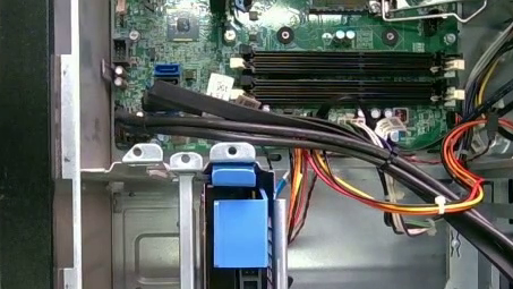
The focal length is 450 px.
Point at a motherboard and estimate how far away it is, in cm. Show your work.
Position in the image: (249, 11)
Edge pixels: (113, 33), (458, 33)
Size in pixels = 458 − 113 = 345 px
Real size ≈ 24.4 cm
Distance from the camera = focal length × real size / size in pixels = 450 × 24.4 / 345 = 31.8 cm
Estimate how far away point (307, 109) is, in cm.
31.1
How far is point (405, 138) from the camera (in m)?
0.317
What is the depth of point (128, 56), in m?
0.301
